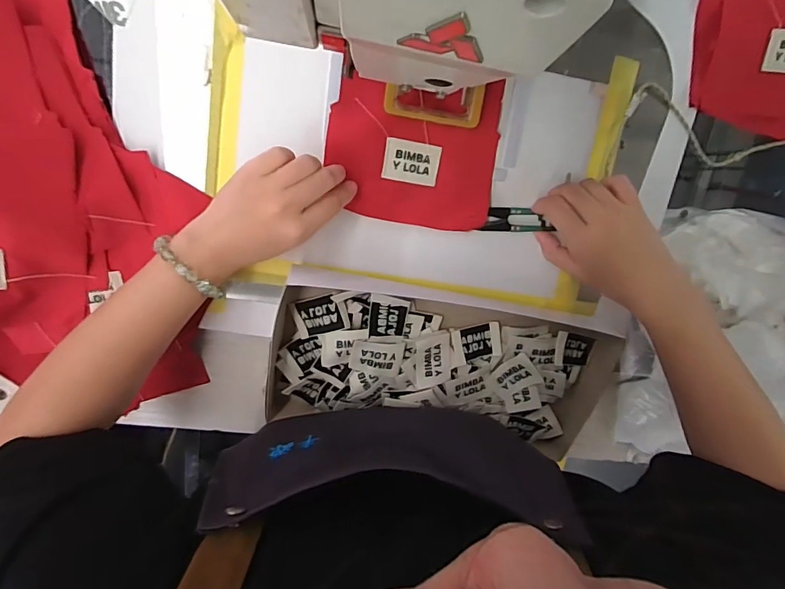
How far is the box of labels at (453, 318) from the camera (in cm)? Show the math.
Opposite edges: (287, 299), (623, 348)
Actual size ~ 33.1 cm
Size in the image = sqrt((623 - 287)**2 + (348 - 299)**2) = 340 px
Focal length ~ 440 px
Depth = focal length * actual size / size in the image = 440 * 33.1 / 340 = 42.8 cm
